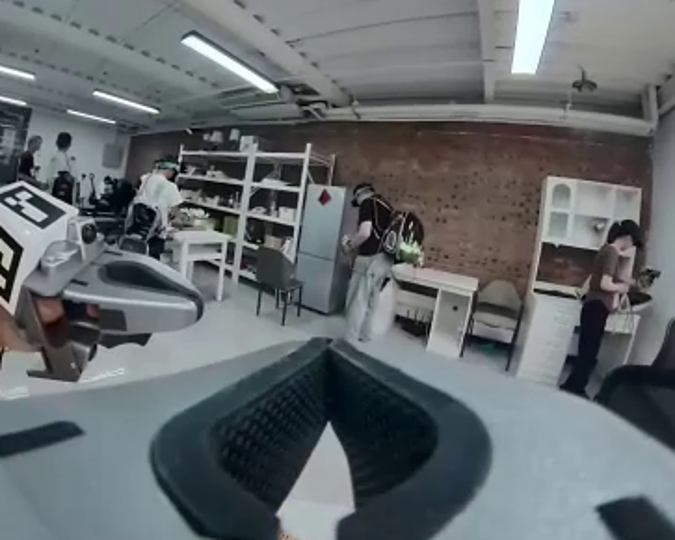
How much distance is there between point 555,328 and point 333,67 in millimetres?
3567

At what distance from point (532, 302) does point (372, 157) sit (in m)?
2.520

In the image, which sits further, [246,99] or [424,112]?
[246,99]

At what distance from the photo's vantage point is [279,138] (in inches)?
162.72

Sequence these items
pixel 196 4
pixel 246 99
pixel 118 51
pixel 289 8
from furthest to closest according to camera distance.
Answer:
pixel 246 99
pixel 118 51
pixel 289 8
pixel 196 4

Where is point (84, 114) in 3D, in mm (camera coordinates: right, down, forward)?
(-5145, -2783, 3815)

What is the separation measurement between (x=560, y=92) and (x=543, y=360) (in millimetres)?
2774

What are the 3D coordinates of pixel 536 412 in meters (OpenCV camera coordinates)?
(1.533, 1.195, 1.947)

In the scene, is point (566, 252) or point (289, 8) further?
point (566, 252)

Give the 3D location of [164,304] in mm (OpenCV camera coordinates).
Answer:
(-134, 32, 204)

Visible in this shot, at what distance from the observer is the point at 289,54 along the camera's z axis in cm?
230.8

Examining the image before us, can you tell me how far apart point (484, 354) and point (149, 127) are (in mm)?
7151

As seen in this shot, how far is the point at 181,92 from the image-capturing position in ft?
12.358

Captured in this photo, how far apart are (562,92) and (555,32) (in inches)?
45.11

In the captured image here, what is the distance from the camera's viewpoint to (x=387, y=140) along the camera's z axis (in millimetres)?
3333

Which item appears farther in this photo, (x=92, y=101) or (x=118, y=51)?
(x=92, y=101)

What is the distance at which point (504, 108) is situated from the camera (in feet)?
7.546

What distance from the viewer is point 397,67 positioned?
2.492 meters

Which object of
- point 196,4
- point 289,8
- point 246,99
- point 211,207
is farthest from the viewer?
point 211,207

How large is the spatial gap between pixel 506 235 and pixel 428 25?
232.0 cm

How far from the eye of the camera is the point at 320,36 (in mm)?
2054

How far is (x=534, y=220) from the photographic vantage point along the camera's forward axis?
271.5 cm

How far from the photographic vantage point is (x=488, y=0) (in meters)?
1.090
